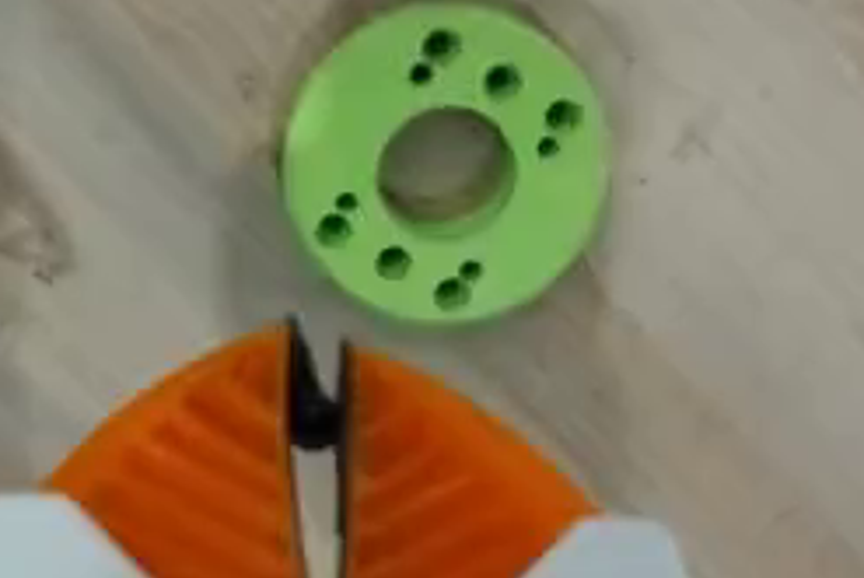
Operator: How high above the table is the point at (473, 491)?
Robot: Its height is 25.5 centimetres.
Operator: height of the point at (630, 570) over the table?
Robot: Its height is 26.9 centimetres.
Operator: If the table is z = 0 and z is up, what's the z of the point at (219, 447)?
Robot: Its height is 24.7 centimetres.
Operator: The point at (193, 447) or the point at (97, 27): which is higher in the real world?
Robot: It's the point at (193, 447).
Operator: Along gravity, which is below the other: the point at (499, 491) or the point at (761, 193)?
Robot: It's the point at (761, 193).
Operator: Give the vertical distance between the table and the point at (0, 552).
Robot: Its height is 26.7 centimetres.
